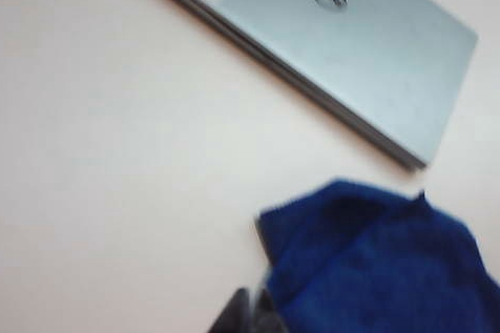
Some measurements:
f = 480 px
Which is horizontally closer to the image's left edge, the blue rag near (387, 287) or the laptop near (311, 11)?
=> The laptop
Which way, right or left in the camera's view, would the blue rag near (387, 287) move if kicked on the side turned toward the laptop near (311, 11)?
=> Right
